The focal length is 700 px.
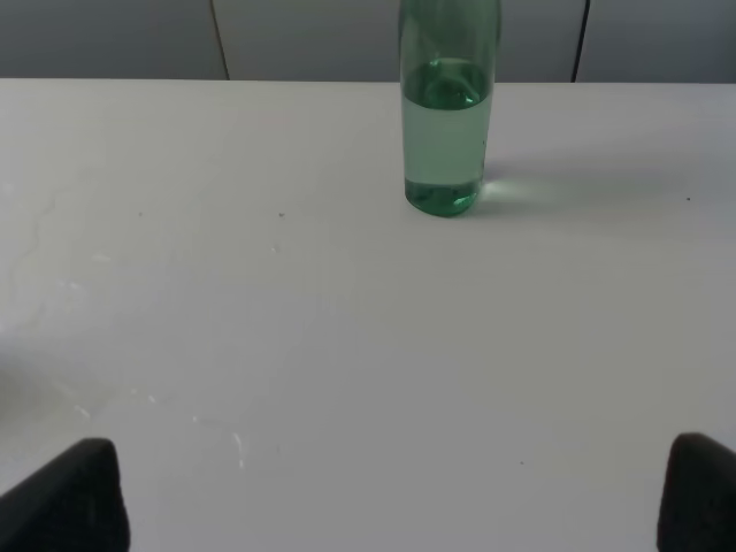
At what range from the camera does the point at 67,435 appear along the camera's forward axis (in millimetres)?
386

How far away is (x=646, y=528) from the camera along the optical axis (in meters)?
0.343

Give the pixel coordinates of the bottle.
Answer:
(447, 125)

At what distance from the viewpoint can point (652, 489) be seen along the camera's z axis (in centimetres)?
35.7
